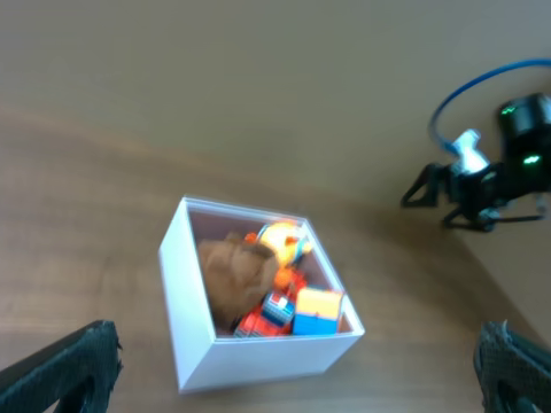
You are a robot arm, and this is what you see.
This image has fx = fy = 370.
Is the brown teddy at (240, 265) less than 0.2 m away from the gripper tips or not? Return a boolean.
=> False
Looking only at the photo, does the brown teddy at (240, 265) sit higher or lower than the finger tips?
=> Higher
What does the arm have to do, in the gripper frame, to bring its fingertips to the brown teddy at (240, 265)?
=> 0.063 m to the left, 0.163 m down and 0.266 m forward
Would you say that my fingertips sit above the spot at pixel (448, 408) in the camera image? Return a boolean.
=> True
